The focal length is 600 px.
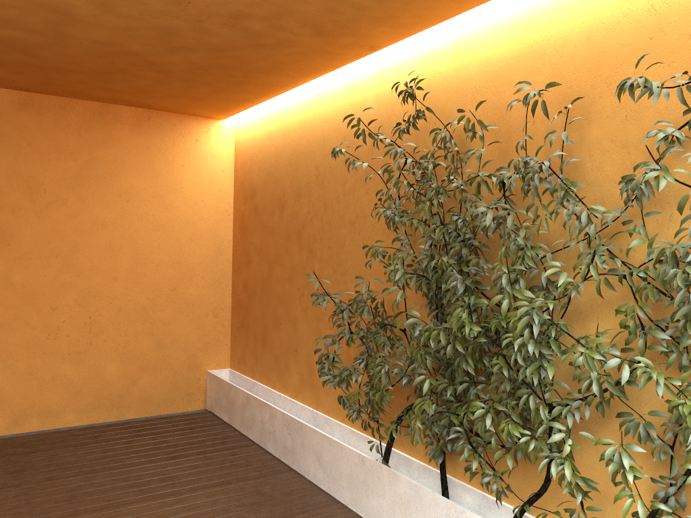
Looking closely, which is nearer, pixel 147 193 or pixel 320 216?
pixel 320 216

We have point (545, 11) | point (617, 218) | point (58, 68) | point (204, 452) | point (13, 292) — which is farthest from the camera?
point (13, 292)

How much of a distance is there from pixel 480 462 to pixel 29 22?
11.7ft

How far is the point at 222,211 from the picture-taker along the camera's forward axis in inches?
245

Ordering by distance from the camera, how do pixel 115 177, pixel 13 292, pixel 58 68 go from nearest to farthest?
pixel 58 68, pixel 13 292, pixel 115 177

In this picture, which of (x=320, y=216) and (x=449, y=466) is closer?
(x=449, y=466)

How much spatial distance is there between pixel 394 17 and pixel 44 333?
4.12 m

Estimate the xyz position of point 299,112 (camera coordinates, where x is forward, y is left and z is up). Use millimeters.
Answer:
(5077, 392, 1245)

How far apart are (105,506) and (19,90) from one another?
3564 mm

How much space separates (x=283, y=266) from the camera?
5.31 m

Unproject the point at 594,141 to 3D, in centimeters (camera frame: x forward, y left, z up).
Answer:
(270, -113, 53)

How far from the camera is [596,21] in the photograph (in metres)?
2.70

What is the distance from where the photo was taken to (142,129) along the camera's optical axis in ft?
18.9

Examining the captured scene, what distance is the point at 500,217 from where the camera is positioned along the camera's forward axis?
2.81 meters

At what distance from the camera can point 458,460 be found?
3420mm

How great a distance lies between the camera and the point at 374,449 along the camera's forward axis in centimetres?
407

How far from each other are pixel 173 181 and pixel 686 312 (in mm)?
4904

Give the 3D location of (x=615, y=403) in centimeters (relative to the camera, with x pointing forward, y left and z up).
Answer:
(260, -118, -63)

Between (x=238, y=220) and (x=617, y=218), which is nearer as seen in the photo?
(x=617, y=218)

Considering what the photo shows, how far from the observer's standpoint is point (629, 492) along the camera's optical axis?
223 centimetres

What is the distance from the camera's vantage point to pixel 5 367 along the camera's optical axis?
17.1 ft

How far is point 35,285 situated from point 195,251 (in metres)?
1.48

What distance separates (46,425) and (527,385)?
458 centimetres
